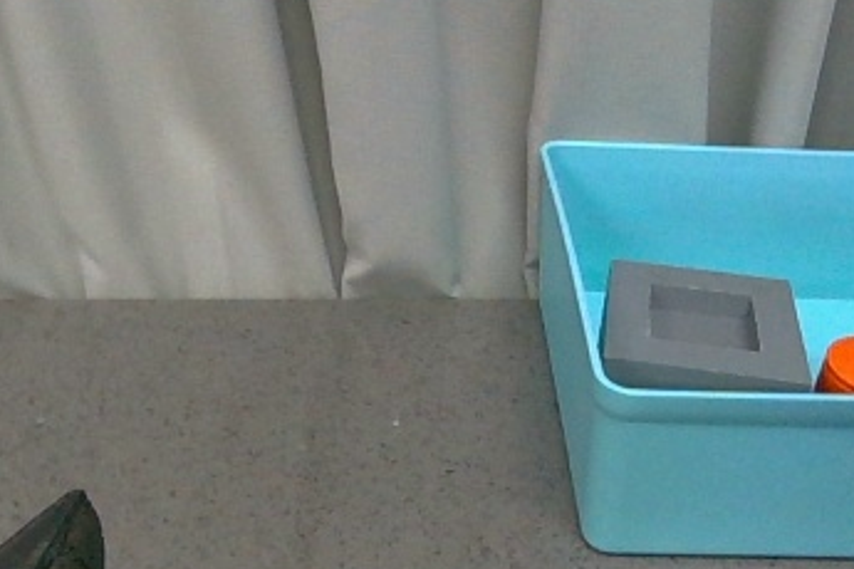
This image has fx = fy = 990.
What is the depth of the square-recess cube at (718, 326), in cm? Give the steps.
Actual size ≈ 9.0 cm
Edges: (605, 323), (798, 329)
Size in the image = √((798 − 605)² + (329 − 323)²) = 193 px
Distance = focal length × actual size ÷ size in the image = 990 × 9.0 ÷ 193 = 46.2 cm
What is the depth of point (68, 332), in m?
0.590
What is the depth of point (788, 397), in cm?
38.4
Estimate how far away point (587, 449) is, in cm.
42.8
